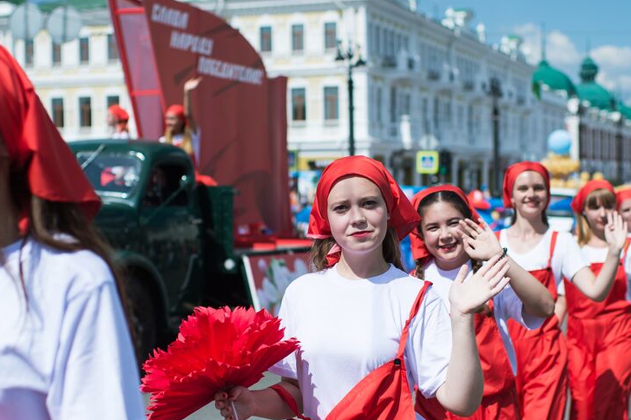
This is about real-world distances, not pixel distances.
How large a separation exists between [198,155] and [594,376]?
23.5 ft

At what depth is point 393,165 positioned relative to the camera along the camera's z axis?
6329 centimetres

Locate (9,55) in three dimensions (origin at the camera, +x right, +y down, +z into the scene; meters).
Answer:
(-0.57, -0.29, 2.04)

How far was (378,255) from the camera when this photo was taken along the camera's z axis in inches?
135

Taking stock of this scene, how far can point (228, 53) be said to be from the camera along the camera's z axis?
13556 mm

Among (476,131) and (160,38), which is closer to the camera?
(160,38)

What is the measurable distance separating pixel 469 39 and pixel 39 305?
75574mm

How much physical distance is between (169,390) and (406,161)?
203ft

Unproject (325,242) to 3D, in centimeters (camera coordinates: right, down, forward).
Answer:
(4, 11, 370)

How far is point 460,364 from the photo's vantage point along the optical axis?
10.4ft

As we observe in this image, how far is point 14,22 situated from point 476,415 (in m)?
12.3

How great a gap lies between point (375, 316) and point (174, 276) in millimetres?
7702

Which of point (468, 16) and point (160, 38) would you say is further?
point (468, 16)

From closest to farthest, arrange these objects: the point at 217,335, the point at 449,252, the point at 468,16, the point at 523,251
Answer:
the point at 217,335, the point at 449,252, the point at 523,251, the point at 468,16

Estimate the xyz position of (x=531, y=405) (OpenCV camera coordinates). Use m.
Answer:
(1.10, 0.99, 5.34)

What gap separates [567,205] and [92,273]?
19184 millimetres

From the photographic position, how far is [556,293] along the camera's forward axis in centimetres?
575

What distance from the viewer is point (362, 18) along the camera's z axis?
5773 cm

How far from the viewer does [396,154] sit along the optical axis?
207 feet

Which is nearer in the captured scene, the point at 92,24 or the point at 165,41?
the point at 165,41

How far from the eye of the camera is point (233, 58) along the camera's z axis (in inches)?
540

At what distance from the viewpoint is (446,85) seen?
69940 mm

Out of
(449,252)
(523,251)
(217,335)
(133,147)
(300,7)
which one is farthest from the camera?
(300,7)
